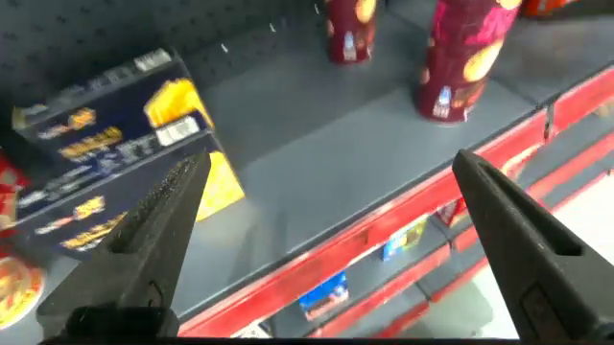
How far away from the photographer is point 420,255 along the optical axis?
68.5 cm

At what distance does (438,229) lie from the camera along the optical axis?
2.337 ft

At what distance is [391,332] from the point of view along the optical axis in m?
0.965

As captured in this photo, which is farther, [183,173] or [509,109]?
[509,109]

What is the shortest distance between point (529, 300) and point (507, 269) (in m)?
0.012

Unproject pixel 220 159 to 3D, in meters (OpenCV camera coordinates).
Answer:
(-0.075, -0.014, 0.268)

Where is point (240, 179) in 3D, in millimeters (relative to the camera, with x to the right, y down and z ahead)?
(-73, 4, 339)

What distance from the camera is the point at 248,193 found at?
0.329 m

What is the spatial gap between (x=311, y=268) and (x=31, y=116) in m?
0.295

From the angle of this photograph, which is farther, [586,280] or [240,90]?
[240,90]

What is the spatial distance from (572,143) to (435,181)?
29.66 inches

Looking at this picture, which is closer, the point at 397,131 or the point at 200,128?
the point at 200,128

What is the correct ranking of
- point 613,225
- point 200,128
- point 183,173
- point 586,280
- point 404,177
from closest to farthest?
point 586,280
point 183,173
point 200,128
point 404,177
point 613,225

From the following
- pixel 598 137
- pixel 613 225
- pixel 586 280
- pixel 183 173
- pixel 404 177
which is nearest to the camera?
pixel 586 280

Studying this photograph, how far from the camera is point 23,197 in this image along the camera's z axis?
22.7 centimetres

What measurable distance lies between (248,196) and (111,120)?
15.6 cm

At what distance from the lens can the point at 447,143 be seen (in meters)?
0.344

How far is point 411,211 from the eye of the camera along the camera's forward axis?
1.062 ft

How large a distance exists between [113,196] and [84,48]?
7.94 inches

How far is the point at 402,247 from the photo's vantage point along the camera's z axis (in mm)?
687

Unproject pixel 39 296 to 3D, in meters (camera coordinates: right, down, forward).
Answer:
(-0.251, 0.113, 0.288)

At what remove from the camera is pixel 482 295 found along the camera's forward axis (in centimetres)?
108.5

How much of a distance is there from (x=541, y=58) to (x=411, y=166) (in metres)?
0.258
